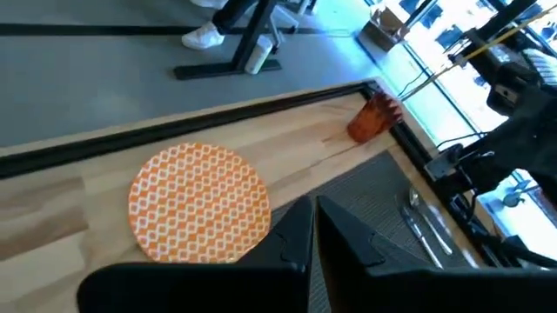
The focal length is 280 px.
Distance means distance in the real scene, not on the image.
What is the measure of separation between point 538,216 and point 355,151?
300.2 cm

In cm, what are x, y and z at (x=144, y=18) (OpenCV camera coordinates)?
(-76.6, -79.0, 156.2)

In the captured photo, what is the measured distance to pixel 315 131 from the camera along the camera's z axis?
25.56 inches

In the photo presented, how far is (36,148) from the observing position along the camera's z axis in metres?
0.360

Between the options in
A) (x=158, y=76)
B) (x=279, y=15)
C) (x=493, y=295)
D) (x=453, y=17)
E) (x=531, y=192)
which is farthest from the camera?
(x=453, y=17)

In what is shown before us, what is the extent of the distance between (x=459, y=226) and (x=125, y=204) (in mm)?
801

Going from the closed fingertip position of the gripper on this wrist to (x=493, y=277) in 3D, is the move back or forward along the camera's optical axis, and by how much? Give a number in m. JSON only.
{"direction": "back", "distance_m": 0.076}

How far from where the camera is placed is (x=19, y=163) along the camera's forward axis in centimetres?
34.8

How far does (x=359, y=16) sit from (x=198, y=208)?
10.618 ft

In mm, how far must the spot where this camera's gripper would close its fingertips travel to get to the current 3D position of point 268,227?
372

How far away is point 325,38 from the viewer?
2456 millimetres

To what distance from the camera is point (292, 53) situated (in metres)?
2.118

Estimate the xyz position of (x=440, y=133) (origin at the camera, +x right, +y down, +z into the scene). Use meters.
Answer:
(1.530, -0.250, 2.675)

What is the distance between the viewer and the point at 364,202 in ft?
2.024

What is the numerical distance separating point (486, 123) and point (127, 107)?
328.1 cm

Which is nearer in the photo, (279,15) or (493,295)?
(493,295)

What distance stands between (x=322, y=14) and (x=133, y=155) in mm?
2678

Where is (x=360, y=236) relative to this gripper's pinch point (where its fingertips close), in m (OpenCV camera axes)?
(0.010, 0.000, -0.040)

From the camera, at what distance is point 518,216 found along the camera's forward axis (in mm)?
2440

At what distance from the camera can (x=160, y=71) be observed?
4.777ft

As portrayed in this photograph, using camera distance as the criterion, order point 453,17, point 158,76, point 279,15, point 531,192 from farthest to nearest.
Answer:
point 453,17 > point 531,192 > point 279,15 > point 158,76

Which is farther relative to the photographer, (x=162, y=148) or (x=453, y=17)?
(x=453, y=17)

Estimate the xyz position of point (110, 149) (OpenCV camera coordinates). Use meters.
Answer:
(-0.248, -0.015, 0.409)

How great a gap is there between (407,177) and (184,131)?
0.574 m

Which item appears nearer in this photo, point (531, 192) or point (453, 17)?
point (531, 192)

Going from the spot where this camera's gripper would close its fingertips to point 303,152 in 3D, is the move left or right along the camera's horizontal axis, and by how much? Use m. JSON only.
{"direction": "right", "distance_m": 0.038}

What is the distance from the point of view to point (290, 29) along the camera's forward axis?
7.419 ft
